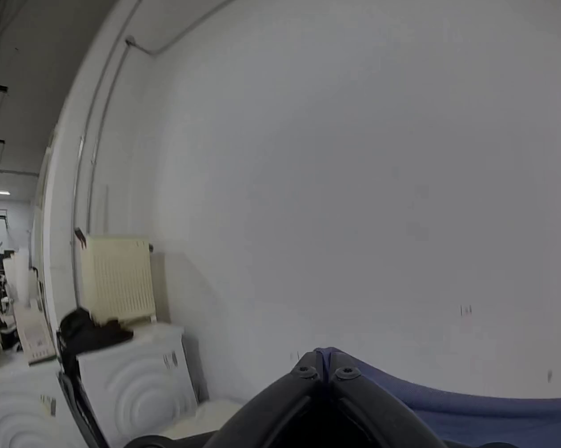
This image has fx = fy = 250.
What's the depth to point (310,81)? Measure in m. 0.956 m
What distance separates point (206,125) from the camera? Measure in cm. 130.4 cm
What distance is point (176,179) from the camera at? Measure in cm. 142.2 cm
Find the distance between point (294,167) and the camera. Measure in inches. 38.0 in
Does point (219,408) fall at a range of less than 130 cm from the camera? yep
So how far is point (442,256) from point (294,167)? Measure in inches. 24.4 in
